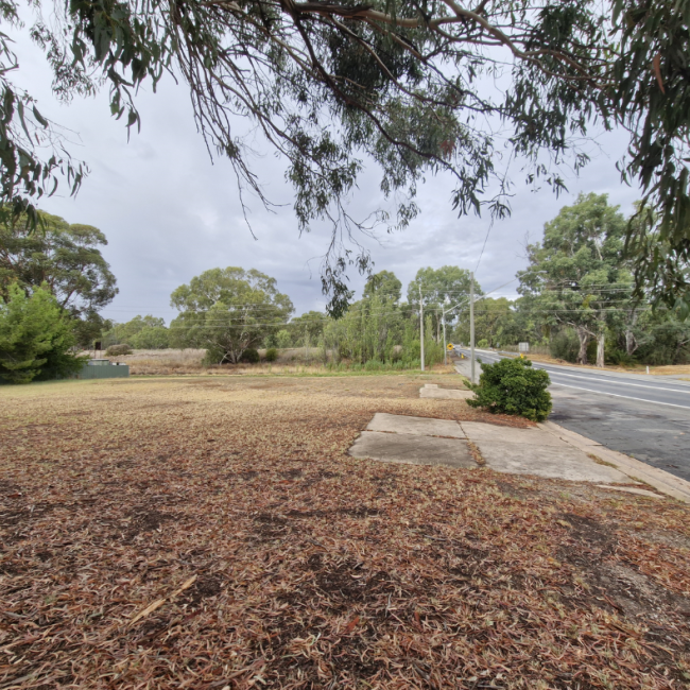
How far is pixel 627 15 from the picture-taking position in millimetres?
1913

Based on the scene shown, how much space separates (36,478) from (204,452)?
1.42m

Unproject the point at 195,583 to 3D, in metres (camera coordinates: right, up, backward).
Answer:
(-0.70, -1.11, -1.68)

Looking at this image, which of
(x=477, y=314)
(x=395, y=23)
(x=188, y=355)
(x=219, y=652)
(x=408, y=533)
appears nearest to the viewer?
(x=219, y=652)

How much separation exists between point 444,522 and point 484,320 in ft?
258

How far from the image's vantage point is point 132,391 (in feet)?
38.3

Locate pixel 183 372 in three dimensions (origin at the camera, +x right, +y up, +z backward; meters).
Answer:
(-12.47, -2.09, -27.77)

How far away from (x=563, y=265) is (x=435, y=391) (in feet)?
82.6

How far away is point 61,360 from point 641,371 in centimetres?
3700

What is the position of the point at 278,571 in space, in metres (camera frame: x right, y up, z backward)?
(-0.33, -1.12, -1.78)

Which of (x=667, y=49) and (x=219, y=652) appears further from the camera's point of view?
(x=667, y=49)

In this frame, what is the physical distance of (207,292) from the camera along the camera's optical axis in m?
39.0

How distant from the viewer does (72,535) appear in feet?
6.83

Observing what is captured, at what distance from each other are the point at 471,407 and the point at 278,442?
4830 mm

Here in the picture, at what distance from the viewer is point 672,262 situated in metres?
2.05

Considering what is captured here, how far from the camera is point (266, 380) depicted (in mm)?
17844

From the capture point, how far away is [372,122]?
16.3 ft

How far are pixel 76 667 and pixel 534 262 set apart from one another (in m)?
41.6

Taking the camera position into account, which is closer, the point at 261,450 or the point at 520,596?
the point at 520,596

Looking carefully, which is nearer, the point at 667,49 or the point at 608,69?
the point at 667,49

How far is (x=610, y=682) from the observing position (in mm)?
1201

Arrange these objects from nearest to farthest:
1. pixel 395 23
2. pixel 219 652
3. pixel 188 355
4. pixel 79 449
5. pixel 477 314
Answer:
pixel 219 652 < pixel 395 23 < pixel 79 449 < pixel 188 355 < pixel 477 314

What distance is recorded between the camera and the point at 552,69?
3.59 metres
